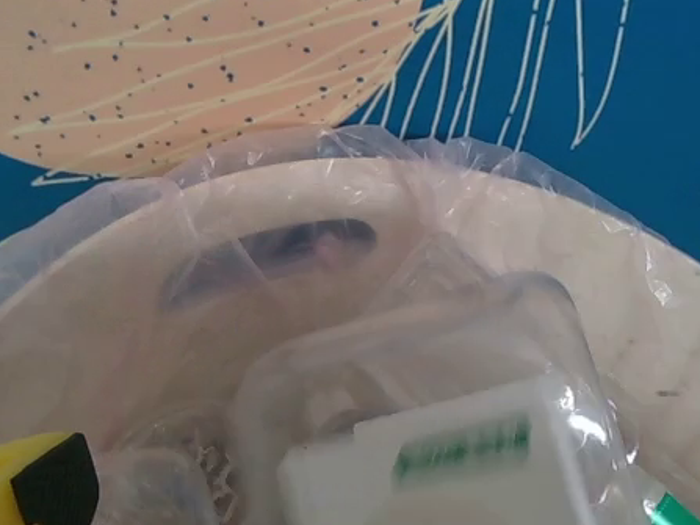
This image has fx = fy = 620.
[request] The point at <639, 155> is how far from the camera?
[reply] around 0.26 m
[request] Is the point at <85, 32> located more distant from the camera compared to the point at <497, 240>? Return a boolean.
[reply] false
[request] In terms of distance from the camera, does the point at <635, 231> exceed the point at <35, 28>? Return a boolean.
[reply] true
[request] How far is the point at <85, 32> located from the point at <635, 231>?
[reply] around 0.20 m
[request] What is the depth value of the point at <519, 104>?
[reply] around 0.23 m
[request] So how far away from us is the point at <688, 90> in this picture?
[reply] around 0.24 m
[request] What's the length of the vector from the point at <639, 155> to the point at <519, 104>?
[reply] around 0.07 m
